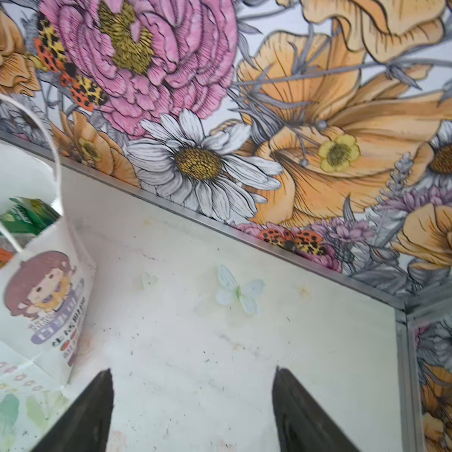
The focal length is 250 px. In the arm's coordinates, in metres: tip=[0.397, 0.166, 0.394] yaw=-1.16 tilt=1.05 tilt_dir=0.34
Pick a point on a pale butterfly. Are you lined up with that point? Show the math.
Pale butterfly: at (231, 292)
Where the gripper would land if lowered vertically: (161, 409)
Error right in the picture ≈ 0.132 m
Error up in the picture ≈ 0.192 m
Picture right, in the arm's axes = (cos(yaw), sin(yaw)) = (cos(-1.16), sin(-1.16)) = (0.399, -0.917)
Picture up, in the arm's axes = (-sin(yaw), cos(yaw)) = (0.917, 0.399)
Move = error right × picture right + error up × picture up = 0.132 × (0.399, -0.917) + 0.192 × (0.917, 0.399) = (0.229, -0.044) m
Goal = tip + move = (0.397, 0.166) + (0.229, -0.044) = (0.626, 0.122) m
Length of the move = √(0.229² + (-0.044)²) = 0.233 m
Lined up (within 0.02 m)? 0.233 ≥ 0.02, so no
